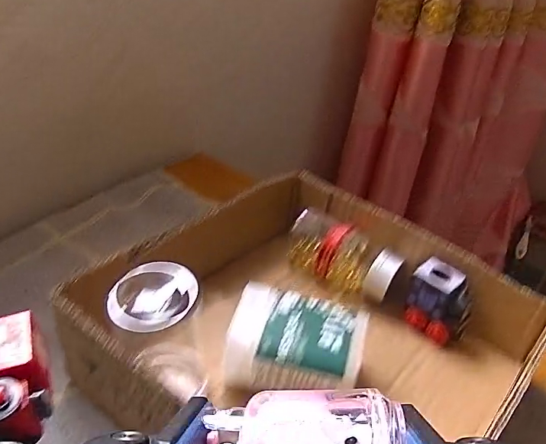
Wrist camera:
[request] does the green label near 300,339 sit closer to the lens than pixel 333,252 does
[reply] Yep.
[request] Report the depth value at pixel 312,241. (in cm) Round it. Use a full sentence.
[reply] The estimated depth of pixel 312,241 from the camera is 45 centimeters.
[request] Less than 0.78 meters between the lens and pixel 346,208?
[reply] Yep.
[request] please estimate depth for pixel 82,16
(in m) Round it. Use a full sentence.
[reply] The camera sees pixel 82,16 at a depth of 0.46 meters.
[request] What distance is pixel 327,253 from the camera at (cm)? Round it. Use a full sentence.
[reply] Relative to the camera, pixel 327,253 sits at a depth of 44 centimeters.
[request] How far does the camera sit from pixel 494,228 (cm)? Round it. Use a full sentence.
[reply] From the lens, pixel 494,228 is about 111 centimeters away.
